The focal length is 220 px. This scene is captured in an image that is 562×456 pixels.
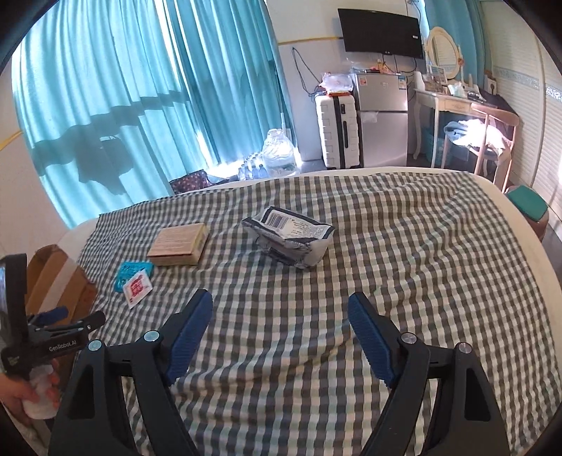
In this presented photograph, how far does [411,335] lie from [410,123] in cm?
205.1

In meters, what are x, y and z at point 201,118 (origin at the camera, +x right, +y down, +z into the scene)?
(-0.785, -1.143, 1.805)

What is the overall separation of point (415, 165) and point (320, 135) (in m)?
0.88

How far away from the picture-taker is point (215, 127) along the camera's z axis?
189.6 centimetres

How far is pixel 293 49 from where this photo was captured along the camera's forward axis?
51.30 inches

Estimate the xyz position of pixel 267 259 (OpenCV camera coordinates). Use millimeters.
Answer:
(-20, 36, 318)

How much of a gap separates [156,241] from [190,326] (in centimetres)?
34.4

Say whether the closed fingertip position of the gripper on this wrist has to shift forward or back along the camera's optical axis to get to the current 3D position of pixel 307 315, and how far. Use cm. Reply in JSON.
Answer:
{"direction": "forward", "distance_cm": 11.5}

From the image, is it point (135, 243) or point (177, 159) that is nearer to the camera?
point (135, 243)

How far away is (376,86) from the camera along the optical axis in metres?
1.15

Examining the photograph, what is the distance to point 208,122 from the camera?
1.86 meters

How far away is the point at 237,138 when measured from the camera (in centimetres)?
197.5

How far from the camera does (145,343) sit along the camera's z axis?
0.203 ft

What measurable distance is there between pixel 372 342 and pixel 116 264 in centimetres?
51.6

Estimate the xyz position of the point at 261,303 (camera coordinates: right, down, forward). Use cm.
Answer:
(-2.5, 8.8, 26.5)

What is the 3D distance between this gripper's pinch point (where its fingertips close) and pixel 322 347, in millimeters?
118

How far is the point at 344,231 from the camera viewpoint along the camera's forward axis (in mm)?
315

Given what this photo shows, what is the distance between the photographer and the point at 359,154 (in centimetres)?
157.9

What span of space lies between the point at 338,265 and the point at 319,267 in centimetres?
2.6

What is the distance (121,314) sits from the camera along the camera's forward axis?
29.2 centimetres

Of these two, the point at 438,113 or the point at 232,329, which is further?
the point at 438,113

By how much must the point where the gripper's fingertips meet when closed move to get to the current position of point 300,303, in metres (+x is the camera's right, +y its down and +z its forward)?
(0.023, 0.048, 0.127)

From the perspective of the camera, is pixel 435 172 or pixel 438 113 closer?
pixel 435 172

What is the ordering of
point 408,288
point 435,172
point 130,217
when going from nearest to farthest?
point 408,288 < point 435,172 < point 130,217

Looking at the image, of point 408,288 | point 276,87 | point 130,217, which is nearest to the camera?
point 408,288

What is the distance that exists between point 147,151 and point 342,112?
1367 mm

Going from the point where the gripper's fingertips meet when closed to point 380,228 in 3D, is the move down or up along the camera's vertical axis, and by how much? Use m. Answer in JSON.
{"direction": "up", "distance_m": 0.046}
